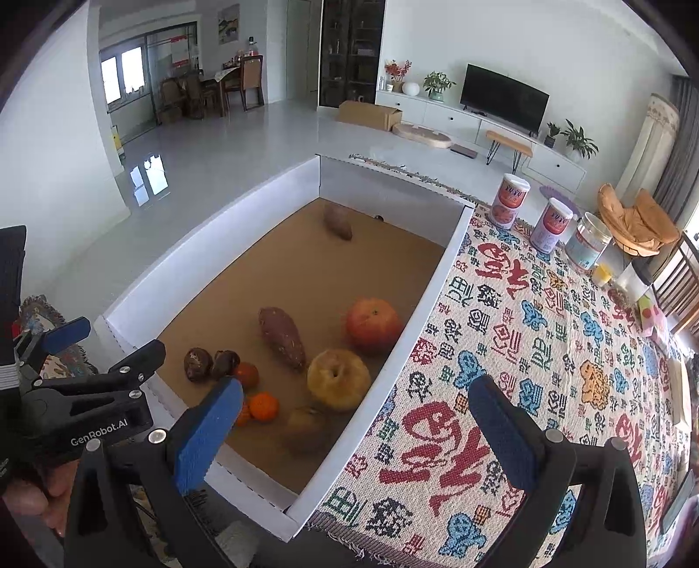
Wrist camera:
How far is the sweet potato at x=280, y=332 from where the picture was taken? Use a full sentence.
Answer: From the viewpoint of this photo, the sweet potato at x=280, y=332 is 30.0 centimeters away.
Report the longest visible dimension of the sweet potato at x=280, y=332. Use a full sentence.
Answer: The object referred to as the sweet potato at x=280, y=332 is roughly 8.2 centimeters long.
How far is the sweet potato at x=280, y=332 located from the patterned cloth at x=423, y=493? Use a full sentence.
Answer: A straight line from the sweet potato at x=280, y=332 to the patterned cloth at x=423, y=493 would be 24.6 centimeters long.
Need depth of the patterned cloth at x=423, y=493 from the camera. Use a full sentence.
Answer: From the lens, the patterned cloth at x=423, y=493 is about 22.9 centimeters away.
